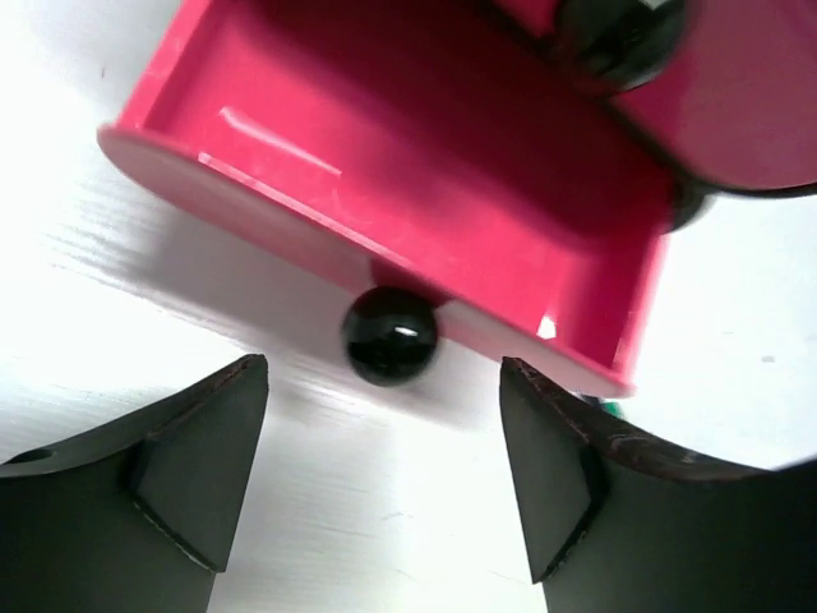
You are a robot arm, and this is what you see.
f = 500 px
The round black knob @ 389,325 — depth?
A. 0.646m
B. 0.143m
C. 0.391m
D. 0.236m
B.
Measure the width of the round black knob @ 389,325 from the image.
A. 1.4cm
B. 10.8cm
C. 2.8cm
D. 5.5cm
C.
